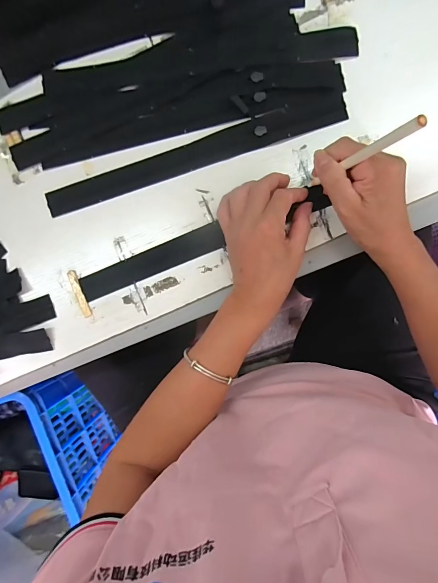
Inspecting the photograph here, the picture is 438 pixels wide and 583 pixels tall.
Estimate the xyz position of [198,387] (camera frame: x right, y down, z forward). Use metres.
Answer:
(-0.021, 0.097, 0.331)

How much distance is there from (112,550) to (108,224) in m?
0.309

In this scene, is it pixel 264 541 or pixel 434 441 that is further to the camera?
pixel 434 441

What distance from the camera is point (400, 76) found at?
0.344 meters

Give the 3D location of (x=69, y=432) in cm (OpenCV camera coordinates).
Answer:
(-29.7, 28.0, 64.5)

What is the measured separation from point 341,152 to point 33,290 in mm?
378

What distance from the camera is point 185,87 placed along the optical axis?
36.3 cm

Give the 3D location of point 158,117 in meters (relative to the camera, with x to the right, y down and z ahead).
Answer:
(-0.069, -0.198, 0.369)

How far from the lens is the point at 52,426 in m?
0.599

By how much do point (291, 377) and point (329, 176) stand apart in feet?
0.792

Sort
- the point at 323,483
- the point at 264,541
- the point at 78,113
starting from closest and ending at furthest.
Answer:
the point at 264,541 < the point at 323,483 < the point at 78,113

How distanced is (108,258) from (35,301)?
10.8 cm

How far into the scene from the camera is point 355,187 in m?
0.299

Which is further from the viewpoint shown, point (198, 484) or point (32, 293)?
point (32, 293)

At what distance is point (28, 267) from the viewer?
0.401 meters

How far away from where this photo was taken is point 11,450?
74.3 centimetres

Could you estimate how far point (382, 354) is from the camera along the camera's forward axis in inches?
18.79

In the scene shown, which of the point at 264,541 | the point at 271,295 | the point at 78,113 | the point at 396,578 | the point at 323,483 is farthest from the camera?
the point at 78,113

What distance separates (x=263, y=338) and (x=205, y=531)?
0.943 metres

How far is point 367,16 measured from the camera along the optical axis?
1.121ft

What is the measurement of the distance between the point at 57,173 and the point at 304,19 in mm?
324

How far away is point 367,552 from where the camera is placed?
17.0 cm

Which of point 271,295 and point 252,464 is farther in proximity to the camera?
point 271,295
